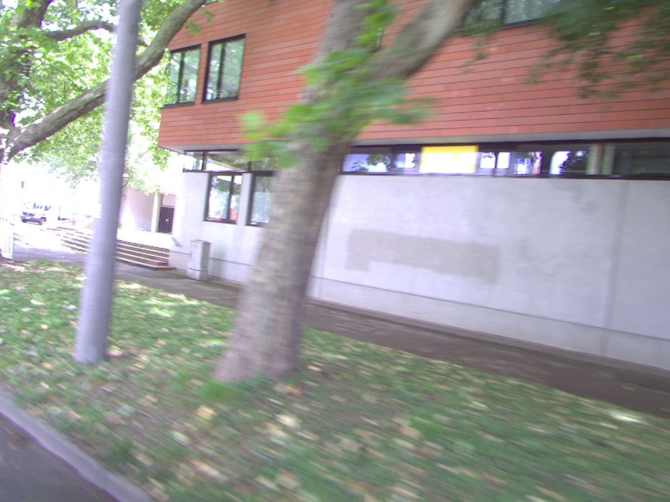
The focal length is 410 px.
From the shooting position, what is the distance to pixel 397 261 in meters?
9.72

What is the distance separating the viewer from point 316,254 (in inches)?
132

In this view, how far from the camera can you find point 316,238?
3356mm

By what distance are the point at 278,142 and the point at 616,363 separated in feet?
23.7

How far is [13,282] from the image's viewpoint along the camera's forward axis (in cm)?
783

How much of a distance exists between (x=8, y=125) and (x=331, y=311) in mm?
8131

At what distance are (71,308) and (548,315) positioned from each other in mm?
8175

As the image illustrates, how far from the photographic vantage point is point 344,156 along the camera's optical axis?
344cm

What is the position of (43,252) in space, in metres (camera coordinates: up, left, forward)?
(-0.06, 10.58, 15.67)

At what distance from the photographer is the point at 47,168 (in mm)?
24724

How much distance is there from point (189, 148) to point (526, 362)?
39.5ft

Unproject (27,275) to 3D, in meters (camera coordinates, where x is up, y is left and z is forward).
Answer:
(-0.49, 6.19, 8.71)

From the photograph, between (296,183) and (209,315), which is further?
(209,315)

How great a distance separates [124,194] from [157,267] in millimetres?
11054

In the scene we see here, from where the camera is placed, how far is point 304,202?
332cm

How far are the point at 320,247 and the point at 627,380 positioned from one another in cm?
555

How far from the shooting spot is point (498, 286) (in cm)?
840

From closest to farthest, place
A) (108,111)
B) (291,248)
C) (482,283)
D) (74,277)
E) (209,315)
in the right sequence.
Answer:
(291,248) < (108,111) < (209,315) < (482,283) < (74,277)

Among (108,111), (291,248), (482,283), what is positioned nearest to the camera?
(291,248)

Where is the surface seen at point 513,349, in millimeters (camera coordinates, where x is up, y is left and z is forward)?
(-1756, -3307, 7426)

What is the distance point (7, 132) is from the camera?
949 cm

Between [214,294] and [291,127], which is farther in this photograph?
[214,294]

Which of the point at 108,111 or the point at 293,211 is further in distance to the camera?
the point at 108,111
